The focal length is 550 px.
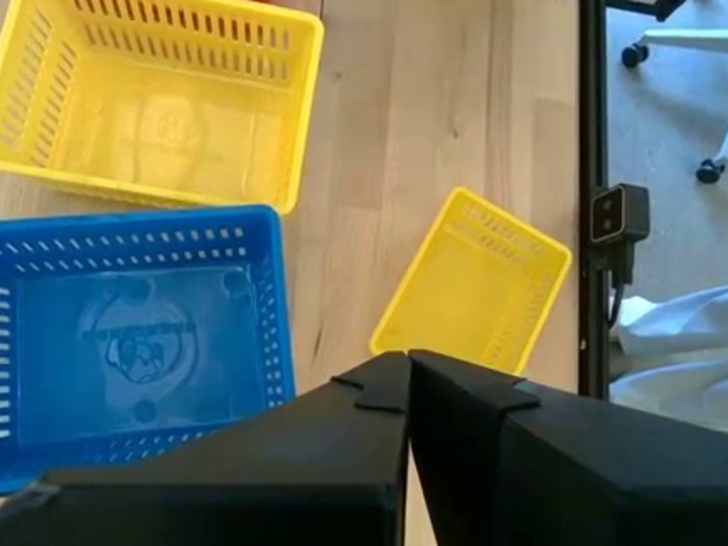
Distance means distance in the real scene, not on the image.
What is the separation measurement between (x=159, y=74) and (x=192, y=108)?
1.64 inches

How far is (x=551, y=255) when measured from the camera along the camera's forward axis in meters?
0.457

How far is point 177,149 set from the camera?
457 mm

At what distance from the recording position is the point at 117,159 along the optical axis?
17.53 inches

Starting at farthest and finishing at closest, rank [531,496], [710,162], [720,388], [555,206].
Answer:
[710,162], [720,388], [555,206], [531,496]

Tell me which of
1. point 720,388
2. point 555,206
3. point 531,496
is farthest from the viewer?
point 720,388

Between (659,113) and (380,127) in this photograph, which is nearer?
(380,127)

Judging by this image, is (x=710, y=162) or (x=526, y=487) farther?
(x=710, y=162)

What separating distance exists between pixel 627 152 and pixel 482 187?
115.4 cm

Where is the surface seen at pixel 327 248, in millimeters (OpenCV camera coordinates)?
(-32, -21, 477)

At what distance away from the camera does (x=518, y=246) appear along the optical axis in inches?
18.62

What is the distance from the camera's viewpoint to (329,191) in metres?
0.490

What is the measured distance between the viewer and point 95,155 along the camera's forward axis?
44.2 centimetres

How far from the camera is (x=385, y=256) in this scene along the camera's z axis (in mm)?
485

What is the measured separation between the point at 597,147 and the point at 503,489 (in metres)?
0.556

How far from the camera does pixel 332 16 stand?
0.535 meters

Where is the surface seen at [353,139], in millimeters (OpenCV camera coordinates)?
(-11, -123, 506)

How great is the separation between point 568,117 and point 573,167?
0.055 meters

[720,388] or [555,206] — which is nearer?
[555,206]

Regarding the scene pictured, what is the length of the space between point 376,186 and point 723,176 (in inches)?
55.75

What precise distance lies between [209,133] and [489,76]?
0.923 ft

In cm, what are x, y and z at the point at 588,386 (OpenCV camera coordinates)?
(20.1, 10.2, 49.0)

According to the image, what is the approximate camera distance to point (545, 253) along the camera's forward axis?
0.462m
